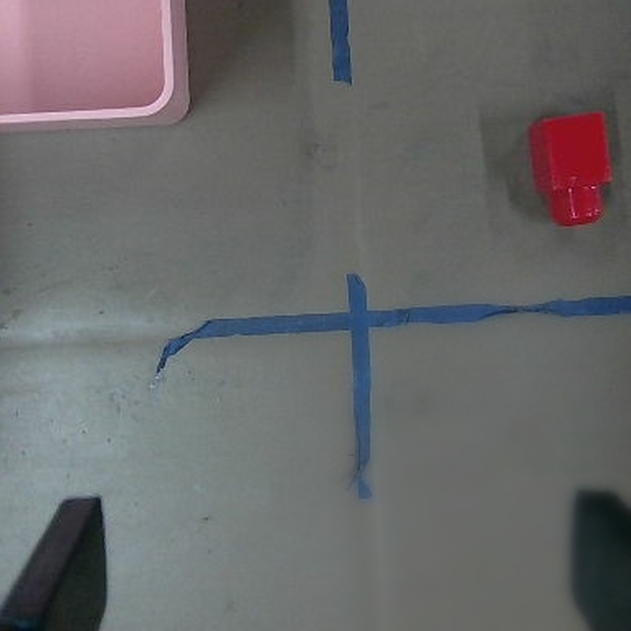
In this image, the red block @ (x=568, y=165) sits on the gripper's right.
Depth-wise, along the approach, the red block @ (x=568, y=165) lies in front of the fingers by 24.6 cm.
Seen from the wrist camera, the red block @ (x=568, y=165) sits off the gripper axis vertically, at 6.6 cm up.
